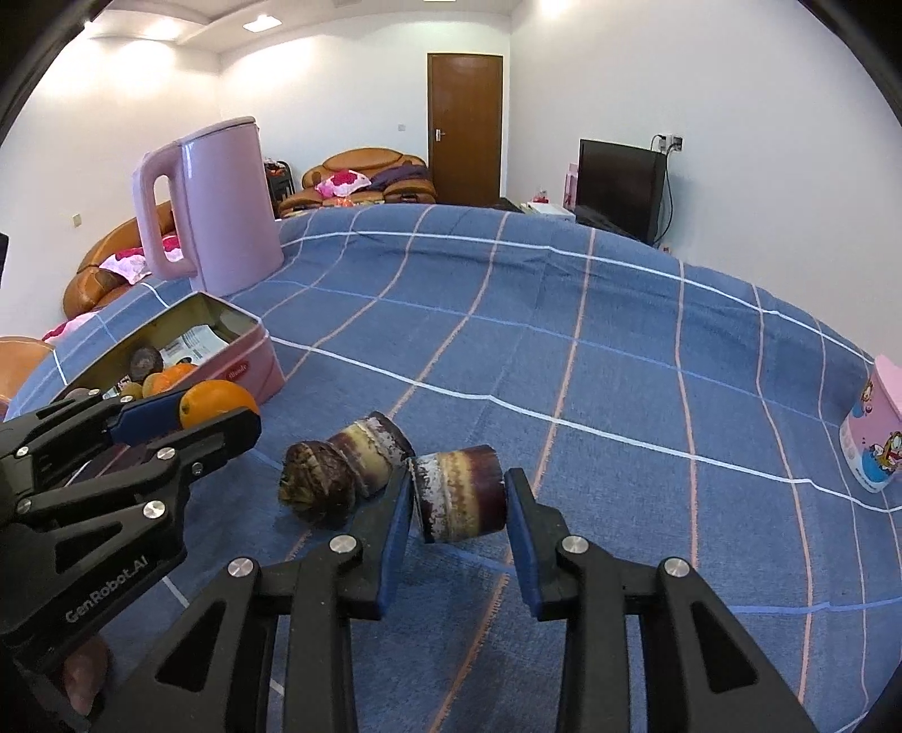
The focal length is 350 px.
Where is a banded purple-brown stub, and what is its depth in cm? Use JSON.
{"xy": [461, 499], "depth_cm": 10.8}
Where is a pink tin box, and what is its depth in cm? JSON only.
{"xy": [183, 334], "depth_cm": 25.3}
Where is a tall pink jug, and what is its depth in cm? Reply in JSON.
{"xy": [226, 230], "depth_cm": 30.7}
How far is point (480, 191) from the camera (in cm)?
380.9
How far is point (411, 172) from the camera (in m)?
2.952
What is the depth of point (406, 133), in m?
3.192
